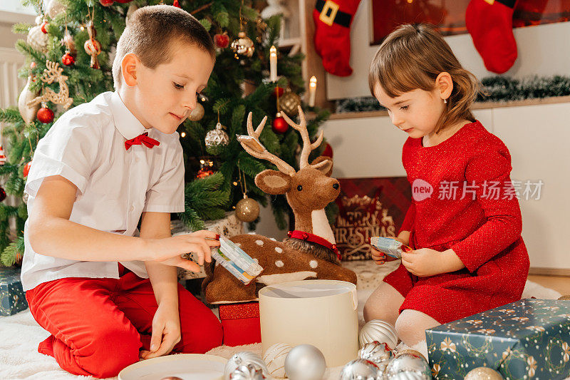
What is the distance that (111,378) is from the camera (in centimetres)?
98

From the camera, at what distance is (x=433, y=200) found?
1.22 m

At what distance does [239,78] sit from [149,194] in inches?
24.1

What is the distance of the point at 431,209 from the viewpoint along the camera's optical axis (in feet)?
4.03

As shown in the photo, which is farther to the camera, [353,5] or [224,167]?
[353,5]

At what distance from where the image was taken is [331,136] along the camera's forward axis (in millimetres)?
2170

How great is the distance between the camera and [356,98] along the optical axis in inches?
87.4

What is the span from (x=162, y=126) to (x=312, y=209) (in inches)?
17.3

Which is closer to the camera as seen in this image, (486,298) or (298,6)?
(486,298)

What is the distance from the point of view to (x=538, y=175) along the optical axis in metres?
1.84

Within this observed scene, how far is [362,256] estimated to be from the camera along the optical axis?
194 centimetres

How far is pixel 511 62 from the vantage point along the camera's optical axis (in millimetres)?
2037

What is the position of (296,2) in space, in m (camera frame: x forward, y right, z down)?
(2.37, 0.05, -0.81)

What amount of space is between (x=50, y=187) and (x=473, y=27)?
65.6 inches

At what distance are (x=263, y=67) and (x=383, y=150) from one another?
597mm

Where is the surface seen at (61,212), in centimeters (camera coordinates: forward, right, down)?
(96, -39, 4)

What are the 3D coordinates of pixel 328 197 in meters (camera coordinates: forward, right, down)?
(1.32, 0.10, 0.02)

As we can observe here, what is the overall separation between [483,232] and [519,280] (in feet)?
0.48

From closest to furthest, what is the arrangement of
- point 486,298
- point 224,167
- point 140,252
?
point 140,252, point 486,298, point 224,167

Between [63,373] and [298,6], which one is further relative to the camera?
[298,6]

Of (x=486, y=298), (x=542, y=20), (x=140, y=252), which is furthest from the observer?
(x=542, y=20)

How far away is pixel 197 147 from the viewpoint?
1.64 m

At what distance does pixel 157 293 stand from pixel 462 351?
2.05 feet
